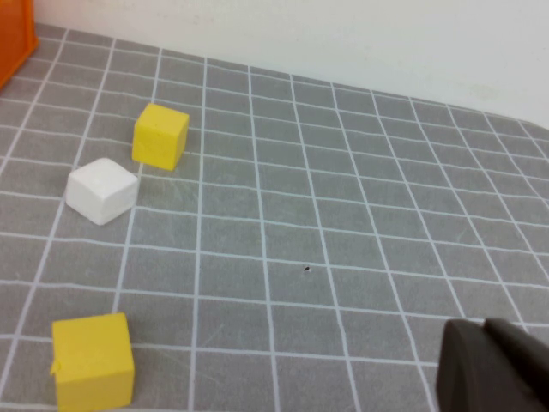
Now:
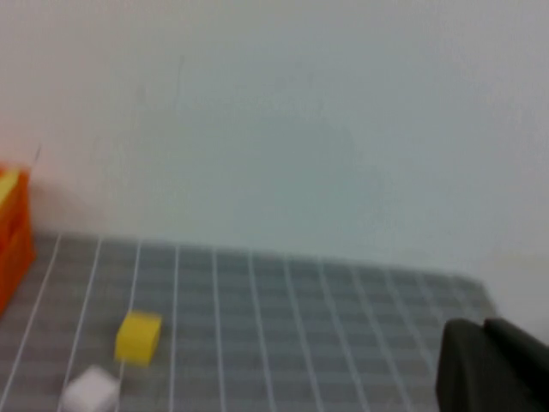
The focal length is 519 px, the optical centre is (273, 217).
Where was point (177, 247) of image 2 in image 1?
[206, 58]
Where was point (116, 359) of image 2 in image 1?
[133, 159]
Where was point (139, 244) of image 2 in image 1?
[160, 49]
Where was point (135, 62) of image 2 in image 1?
out of view
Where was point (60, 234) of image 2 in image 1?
[68, 30]
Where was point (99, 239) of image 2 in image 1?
[114, 39]
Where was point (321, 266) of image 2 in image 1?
[374, 96]
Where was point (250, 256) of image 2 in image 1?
[291, 77]
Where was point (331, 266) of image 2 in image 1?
[386, 97]
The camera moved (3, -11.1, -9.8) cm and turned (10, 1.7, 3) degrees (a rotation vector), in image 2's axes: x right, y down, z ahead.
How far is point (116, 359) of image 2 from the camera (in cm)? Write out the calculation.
Same point in image 1: (133, 159)
Lens distortion: small
Corrected for the turn = (133, 159) rotated by (-10, -1.7, -3) degrees = (116, 258)
Disparity in y = 258 - 359 = -101 px
Pixels from centre = 258 - 217 = 41 px
Depth = (focal length · move down - pixels from centre · move ahead) / disparity = (519 · (-11.1) - 41 · (-9.8)) / (-101) = (-5760.9 - (-401.8)) / (-101) = -5359.1 / (-101) = 53.1 cm
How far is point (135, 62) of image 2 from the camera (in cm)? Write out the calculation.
Same point in image 1: out of view, so can't triangulate
Estimated depth ≈ 57.6 cm
